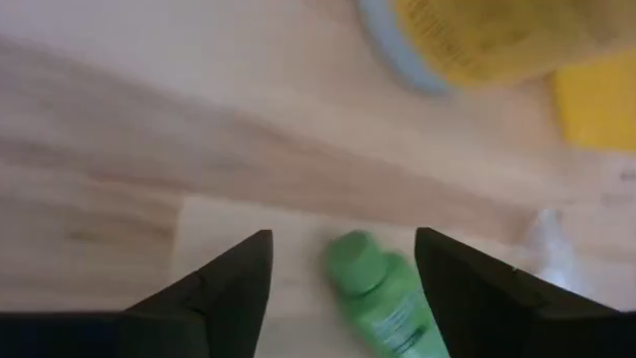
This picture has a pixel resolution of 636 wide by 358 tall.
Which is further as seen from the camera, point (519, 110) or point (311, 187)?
point (519, 110)

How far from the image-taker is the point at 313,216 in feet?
0.49

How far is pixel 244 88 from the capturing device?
0.443 feet

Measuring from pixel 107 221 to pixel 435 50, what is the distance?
144 millimetres

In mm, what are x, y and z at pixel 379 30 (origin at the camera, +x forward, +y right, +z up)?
(154, 28, 69)

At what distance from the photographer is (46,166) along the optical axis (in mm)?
104

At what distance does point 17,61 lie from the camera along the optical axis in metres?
0.10

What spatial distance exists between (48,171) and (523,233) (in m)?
0.26

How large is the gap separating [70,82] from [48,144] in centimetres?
2.1

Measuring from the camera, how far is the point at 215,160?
0.425ft

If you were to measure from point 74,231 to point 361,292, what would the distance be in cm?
10.6

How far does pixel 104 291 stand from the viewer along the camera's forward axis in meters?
0.11

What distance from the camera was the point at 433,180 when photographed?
186 mm

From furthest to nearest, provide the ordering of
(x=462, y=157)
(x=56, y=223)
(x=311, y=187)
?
(x=462, y=157)
(x=311, y=187)
(x=56, y=223)

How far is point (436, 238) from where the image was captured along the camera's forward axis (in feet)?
0.32

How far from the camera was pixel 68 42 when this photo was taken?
10.7 cm

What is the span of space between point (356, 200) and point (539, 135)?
16.6 centimetres

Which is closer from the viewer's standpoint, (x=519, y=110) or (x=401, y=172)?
(x=401, y=172)

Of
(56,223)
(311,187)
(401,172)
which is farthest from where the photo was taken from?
(401,172)

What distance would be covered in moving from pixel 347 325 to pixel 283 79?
11.8cm

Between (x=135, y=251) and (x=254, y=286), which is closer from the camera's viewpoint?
(x=254, y=286)

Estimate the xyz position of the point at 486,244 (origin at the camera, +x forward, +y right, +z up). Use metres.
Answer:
(0.210, 0.107, -0.042)

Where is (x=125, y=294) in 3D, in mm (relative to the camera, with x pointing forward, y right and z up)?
(115, -67, -41)
